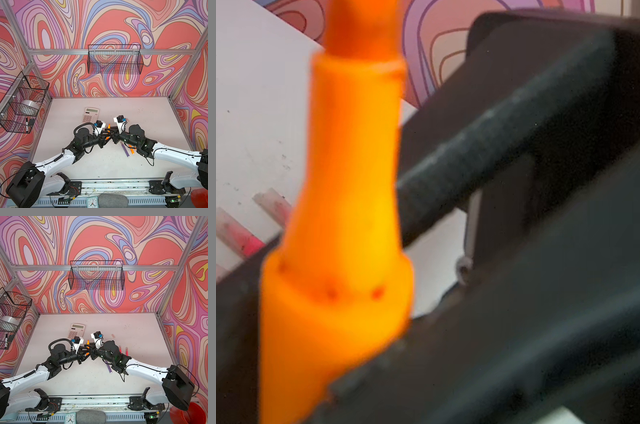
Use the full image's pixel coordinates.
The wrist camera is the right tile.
* **the spot at pixel (x=265, y=405) distance to camera:** 5.0 cm.
* **the spot at pixel (x=295, y=2) camera range:** 71.7 cm.
* **the spot at pixel (x=253, y=28) z-depth:** 60.6 cm.
